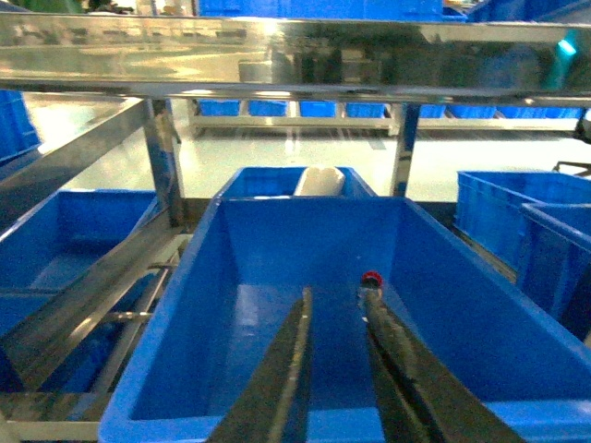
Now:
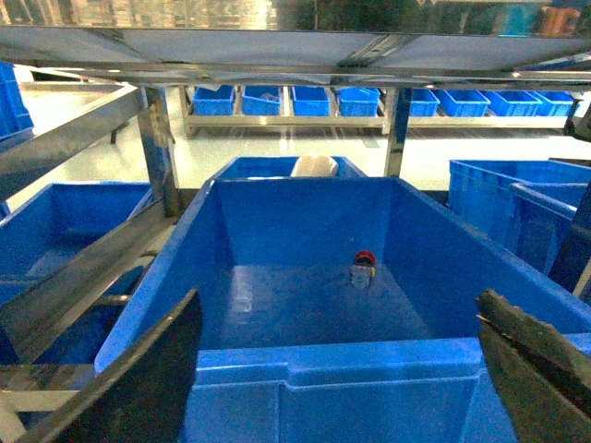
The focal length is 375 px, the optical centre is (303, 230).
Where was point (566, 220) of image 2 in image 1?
[579, 248]
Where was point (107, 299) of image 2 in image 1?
[113, 316]
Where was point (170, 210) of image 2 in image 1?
[176, 220]
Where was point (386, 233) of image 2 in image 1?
[393, 253]
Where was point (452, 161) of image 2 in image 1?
[460, 173]
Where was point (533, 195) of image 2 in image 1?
[544, 218]
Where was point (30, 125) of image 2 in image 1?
[37, 141]
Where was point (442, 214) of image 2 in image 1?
[452, 243]
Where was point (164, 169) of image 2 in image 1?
[170, 176]
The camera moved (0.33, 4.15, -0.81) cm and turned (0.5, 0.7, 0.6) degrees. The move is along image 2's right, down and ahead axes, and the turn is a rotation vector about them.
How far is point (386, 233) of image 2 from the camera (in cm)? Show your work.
Match in image 1: (393, 253)
Lens distortion: small
With the camera's turn undone = (393, 253) rotated by (-0.5, -0.7, -0.6) degrees = (388, 255)
Parallax in y = 255 − 233 = 22 px
Pixels from centre = 255 − 230 = 25 px
Depth = (focal length × move down − pixels from centre × move ahead) ÷ parallax = (375 × 4.15 − 25 × (-0.81)) ÷ 22 = (1556.25 − (-20.25)) ÷ 22 = 1576.5 ÷ 22 = 71.7 cm
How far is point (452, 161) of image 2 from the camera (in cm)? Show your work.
Match in image 1: (460, 173)
Lens distortion: small
With the camera's turn undone = (460, 173) rotated by (-0.5, -0.7, -0.6) degrees = (454, 175)
Parallax in y = 175 − 161 = 14 px
Pixels from centre = 175 − 230 = -55 px
Depth = (focal length × move down − pixels from centre × move ahead) ÷ parallax = (375 × 4.15 − (-55) × (-0.81)) ÷ 14 = (1556.25 − 44.55) ÷ 14 = 1511.7 ÷ 14 = 108.0 cm
